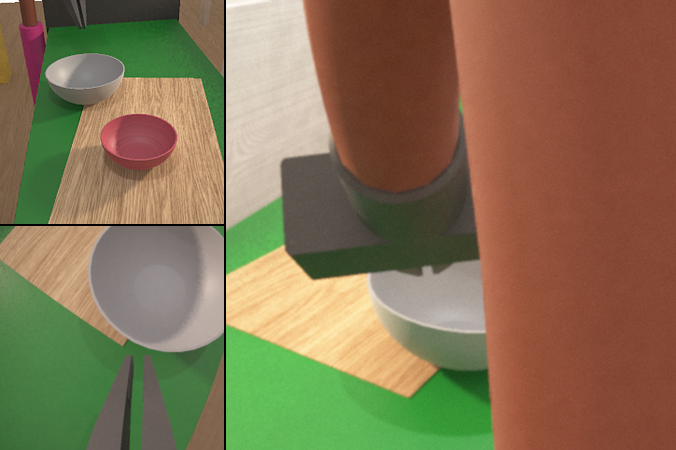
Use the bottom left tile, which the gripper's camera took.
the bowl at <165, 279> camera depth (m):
0.276
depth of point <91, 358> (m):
0.276
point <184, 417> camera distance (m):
0.261
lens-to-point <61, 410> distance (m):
0.271
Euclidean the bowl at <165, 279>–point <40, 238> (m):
0.226
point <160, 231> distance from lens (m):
0.251
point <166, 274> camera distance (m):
0.277
